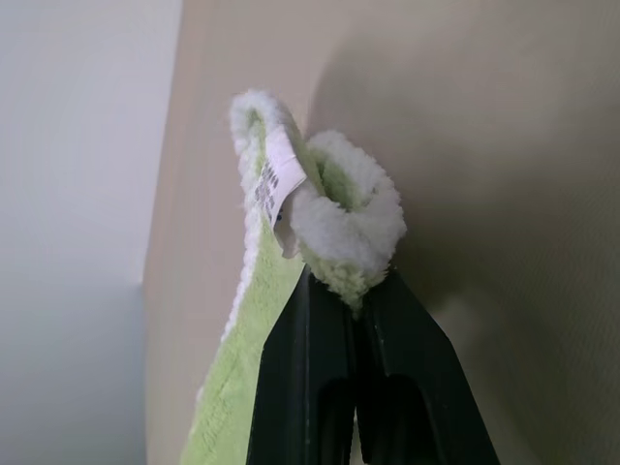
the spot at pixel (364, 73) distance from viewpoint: 4.7 in
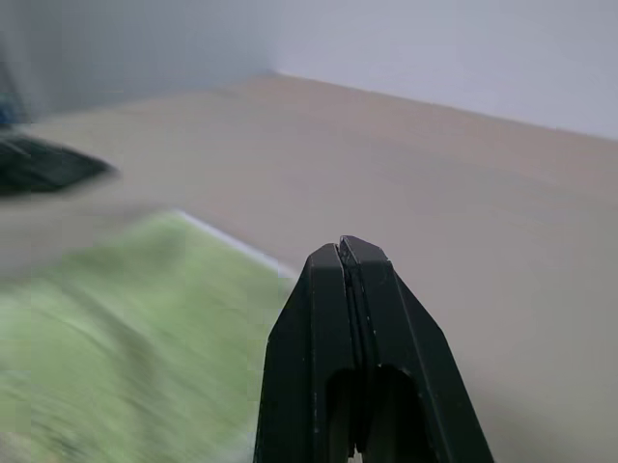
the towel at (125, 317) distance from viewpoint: 9.0 in
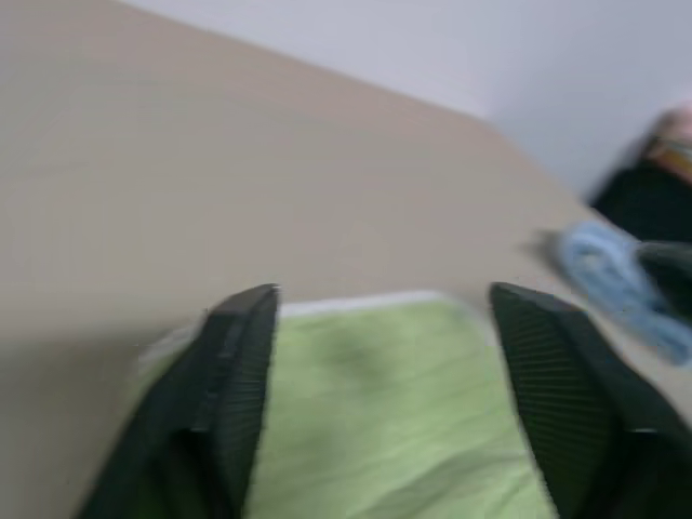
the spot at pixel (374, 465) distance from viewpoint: 7.0 in
